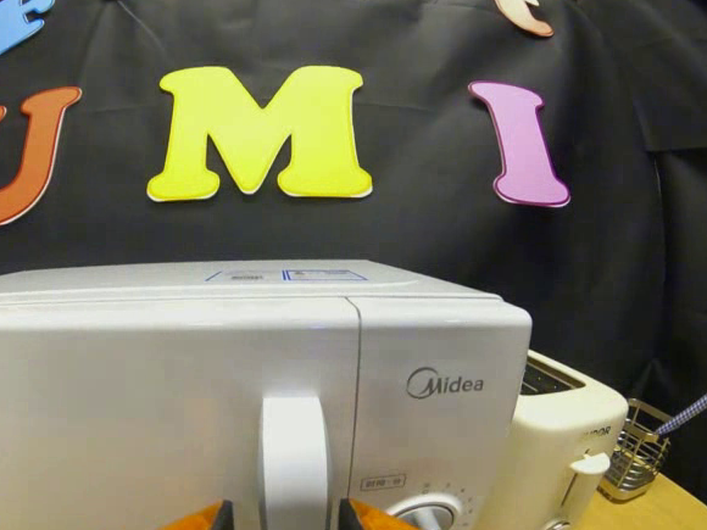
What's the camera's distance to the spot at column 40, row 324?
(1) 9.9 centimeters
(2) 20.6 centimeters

1

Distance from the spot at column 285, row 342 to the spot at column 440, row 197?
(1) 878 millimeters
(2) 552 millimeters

2

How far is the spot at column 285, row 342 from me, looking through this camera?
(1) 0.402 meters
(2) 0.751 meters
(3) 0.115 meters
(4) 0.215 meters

3

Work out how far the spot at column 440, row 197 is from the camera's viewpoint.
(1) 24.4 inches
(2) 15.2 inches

1

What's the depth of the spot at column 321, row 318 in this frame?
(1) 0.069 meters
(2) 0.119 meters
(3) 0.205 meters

2

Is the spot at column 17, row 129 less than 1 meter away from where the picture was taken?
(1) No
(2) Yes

2

